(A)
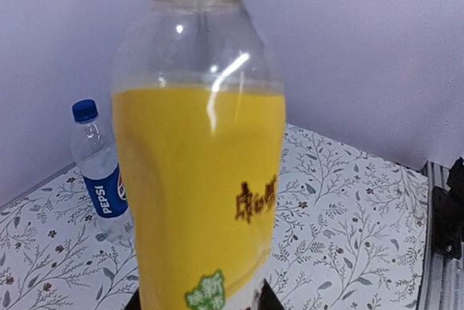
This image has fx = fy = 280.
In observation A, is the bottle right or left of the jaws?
Left.
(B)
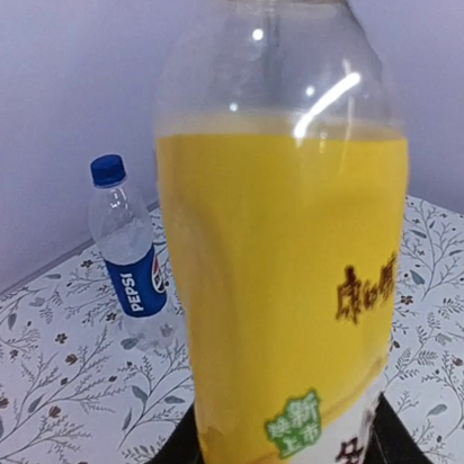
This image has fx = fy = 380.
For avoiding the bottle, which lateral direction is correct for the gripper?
Right.
